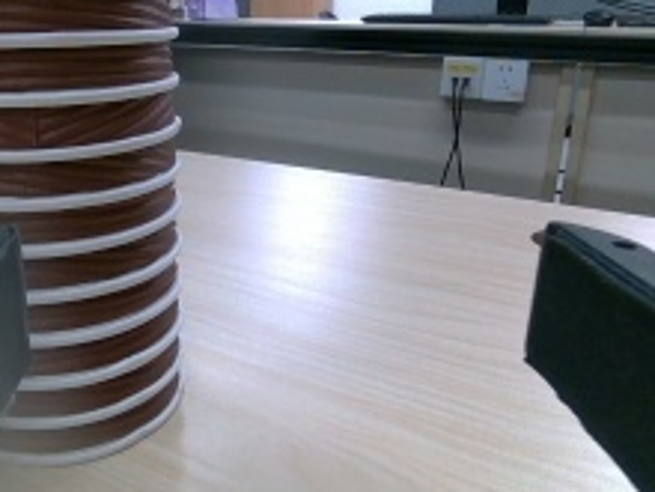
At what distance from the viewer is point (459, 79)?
56.21 inches

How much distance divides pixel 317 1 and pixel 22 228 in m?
4.514

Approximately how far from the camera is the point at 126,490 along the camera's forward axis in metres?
0.184

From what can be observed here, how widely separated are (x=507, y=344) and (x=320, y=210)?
0.666 ft

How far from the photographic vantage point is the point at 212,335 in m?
0.278

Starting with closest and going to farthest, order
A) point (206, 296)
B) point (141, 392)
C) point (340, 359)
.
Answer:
point (141, 392) < point (340, 359) < point (206, 296)

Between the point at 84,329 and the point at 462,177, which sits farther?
the point at 462,177

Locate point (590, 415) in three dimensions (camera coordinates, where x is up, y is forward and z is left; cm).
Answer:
(-2.3, 9.8, -3.6)

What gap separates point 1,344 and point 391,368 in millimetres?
194

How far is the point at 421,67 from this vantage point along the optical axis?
1480 mm

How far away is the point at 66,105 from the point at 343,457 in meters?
0.135

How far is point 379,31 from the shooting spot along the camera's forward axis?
1.446 metres

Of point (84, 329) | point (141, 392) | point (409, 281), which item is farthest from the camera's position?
point (409, 281)

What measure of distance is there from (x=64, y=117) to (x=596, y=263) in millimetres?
129

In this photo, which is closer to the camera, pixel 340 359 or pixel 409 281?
pixel 340 359

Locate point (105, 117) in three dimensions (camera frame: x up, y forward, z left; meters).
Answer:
(0.035, 0.167, 0.060)

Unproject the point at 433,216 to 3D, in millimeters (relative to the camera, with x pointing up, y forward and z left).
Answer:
(21, 461, -70)

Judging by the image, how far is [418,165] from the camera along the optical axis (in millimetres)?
1564

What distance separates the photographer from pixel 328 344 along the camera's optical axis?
27.8 cm

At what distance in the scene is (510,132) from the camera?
146.0 cm

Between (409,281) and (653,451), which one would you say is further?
(409,281)

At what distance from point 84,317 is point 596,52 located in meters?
1.320

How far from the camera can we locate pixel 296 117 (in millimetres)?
1646
